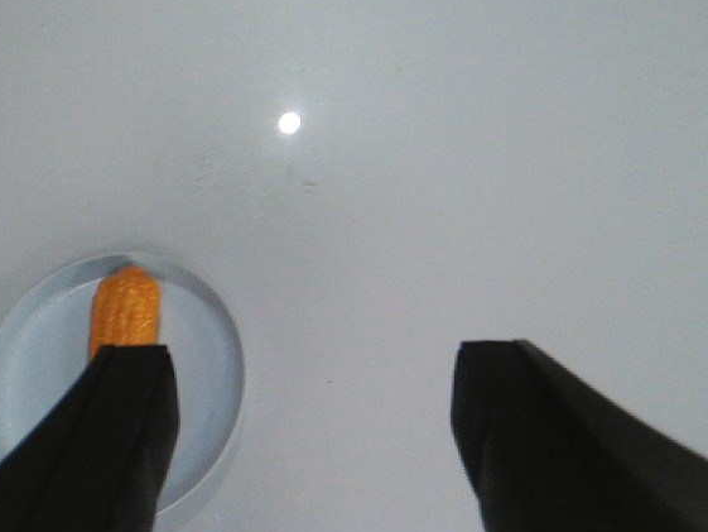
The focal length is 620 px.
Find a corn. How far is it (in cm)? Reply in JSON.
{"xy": [129, 293], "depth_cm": 43.9}
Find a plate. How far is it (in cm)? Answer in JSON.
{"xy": [35, 356], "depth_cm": 45.5}
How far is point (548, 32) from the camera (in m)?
0.58
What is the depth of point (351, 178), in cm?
51.8
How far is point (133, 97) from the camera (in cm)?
53.1
